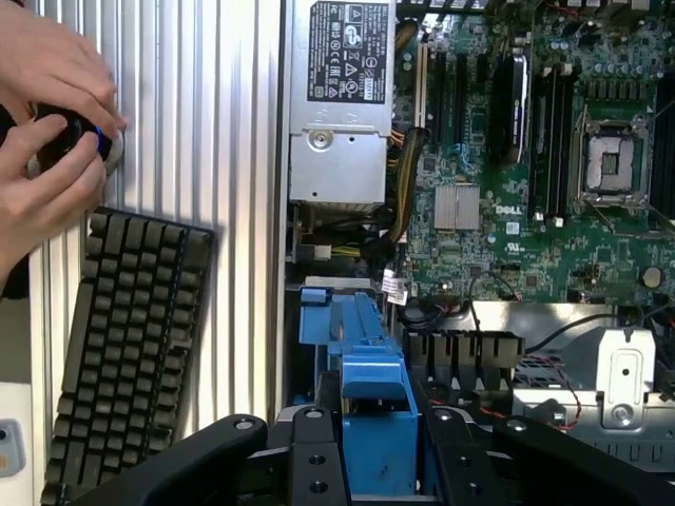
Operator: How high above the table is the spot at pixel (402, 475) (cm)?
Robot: 34.3 centimetres
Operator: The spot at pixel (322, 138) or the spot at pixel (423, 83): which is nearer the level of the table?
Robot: The spot at pixel (423, 83)
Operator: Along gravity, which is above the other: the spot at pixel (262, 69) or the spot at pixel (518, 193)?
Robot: The spot at pixel (518, 193)
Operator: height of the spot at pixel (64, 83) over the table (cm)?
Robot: 6.7 centimetres
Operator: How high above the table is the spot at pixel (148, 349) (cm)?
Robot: 4.0 centimetres
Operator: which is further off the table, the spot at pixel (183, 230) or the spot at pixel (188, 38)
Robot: The spot at pixel (183, 230)
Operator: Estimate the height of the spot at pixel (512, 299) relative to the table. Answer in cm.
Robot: 3.2 centimetres
